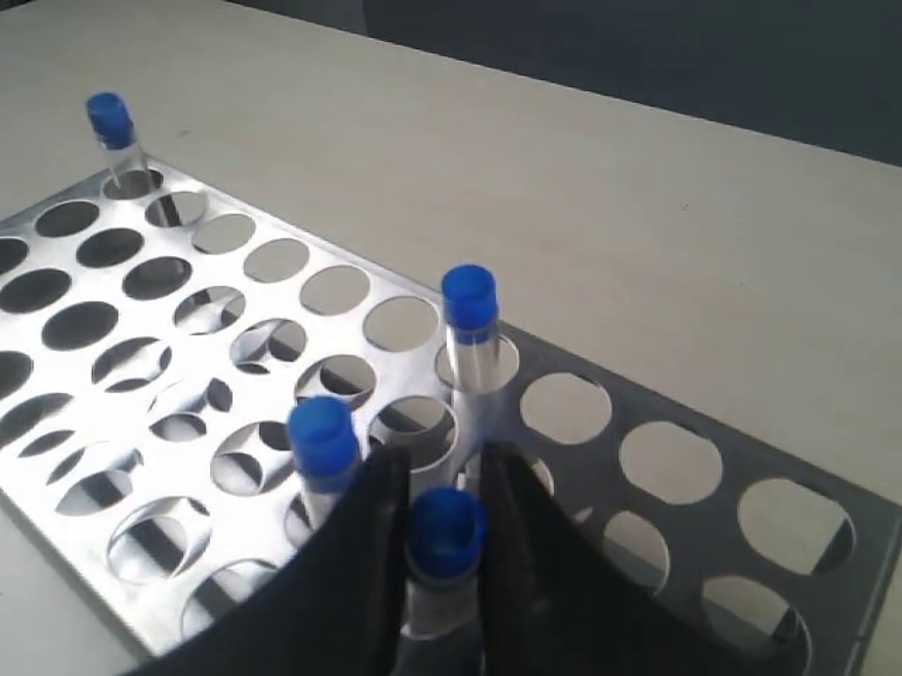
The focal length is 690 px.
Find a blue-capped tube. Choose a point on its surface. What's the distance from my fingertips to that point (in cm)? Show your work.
Where the fingertips would meet: pixel (446, 492), depth: about 12.0 cm
Blue-capped tube: pixel (320, 428), depth: about 12.0 cm
Forward = object depth - fingertip depth = 12.0 - 12.0 = 0.0 cm
Right of the fingertips: about -2.2 cm
Down from the fingertips: about -1.1 cm
Distance = sqrt(forward^2 + right^2 + down^2) = sqrt(0.0^2 + (-2.2)^2 + (-1.1)^2) = 2.5 cm
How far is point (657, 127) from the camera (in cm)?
43.9
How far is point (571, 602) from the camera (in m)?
0.072
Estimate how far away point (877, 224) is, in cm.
34.9
